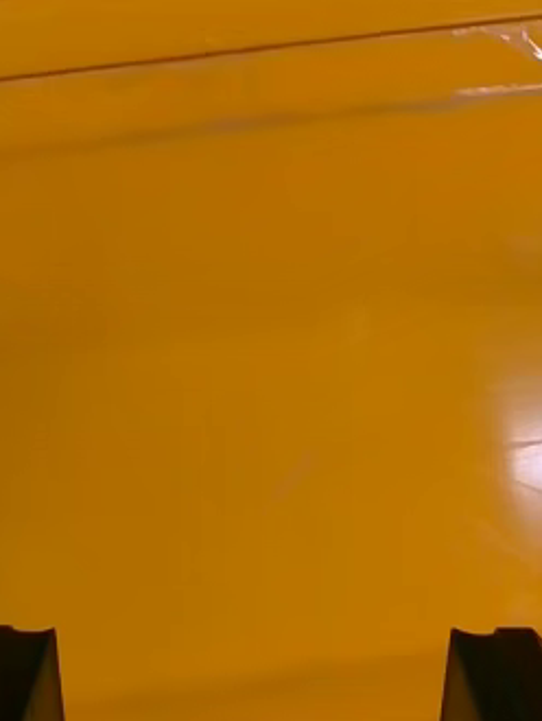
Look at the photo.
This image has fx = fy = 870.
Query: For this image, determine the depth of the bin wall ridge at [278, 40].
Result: The bin wall ridge at [278, 40] sits about 16.8cm away.
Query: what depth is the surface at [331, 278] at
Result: Around 26.7cm.
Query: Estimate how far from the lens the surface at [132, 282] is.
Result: Its depth is about 26.0cm.
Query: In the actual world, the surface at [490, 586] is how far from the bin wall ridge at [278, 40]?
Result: 23.9cm or so.
